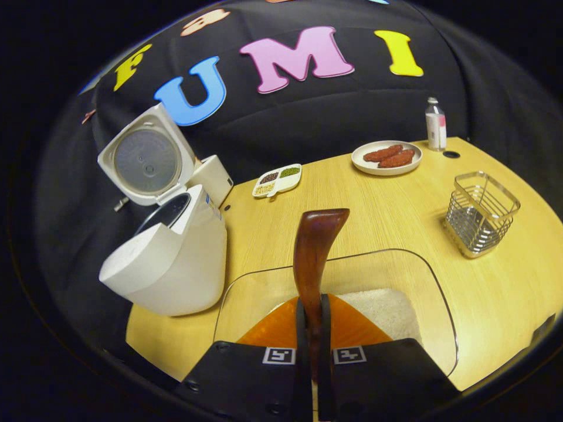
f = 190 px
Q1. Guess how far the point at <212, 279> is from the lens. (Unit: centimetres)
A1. 26.7 cm.

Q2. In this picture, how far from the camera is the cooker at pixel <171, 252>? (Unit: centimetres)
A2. 21.5 cm.

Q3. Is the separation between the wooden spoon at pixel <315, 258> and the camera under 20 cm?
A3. Yes.

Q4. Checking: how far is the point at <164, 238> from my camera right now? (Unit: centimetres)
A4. 21.0 cm.

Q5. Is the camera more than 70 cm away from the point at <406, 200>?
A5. No.

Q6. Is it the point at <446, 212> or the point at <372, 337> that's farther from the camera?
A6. The point at <446, 212>.

